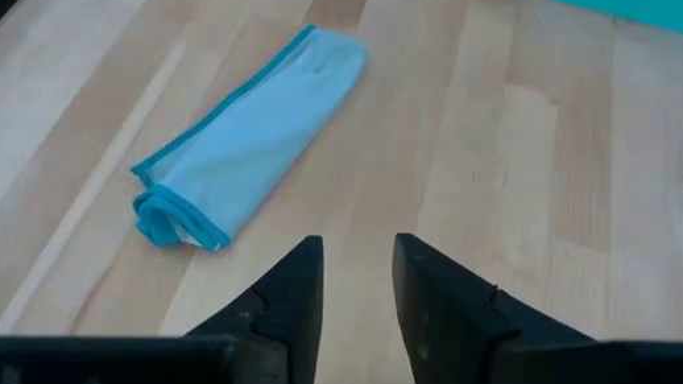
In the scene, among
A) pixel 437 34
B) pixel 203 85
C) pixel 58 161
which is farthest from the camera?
pixel 437 34

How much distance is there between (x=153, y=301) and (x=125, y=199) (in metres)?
0.077

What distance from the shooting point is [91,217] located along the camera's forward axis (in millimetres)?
287

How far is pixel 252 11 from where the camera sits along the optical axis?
15.22 inches

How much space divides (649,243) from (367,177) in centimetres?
22.2

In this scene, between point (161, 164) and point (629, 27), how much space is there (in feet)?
1.535

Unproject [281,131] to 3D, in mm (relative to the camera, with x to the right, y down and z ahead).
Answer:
(-48, -48, 333)

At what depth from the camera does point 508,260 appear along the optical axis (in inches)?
12.48

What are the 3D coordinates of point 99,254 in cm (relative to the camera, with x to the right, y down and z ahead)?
(-16.3, 4.2, 27.8)

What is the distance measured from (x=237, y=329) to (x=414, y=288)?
0.124 ft

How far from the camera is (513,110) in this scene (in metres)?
0.376

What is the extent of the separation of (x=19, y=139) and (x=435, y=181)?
0.318 metres

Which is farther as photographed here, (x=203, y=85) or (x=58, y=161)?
(x=203, y=85)

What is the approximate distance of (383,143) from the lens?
345 millimetres

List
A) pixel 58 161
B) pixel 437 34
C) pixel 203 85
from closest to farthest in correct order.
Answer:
pixel 58 161 → pixel 203 85 → pixel 437 34

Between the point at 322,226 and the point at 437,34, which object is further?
the point at 437,34

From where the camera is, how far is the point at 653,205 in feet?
1.162

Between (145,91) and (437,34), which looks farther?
(437,34)

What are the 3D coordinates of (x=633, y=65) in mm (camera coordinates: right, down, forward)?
(279, -121, 419)

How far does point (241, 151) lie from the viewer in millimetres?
320

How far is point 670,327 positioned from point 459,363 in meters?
0.332

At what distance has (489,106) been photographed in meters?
0.375

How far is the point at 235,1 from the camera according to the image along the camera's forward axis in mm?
389
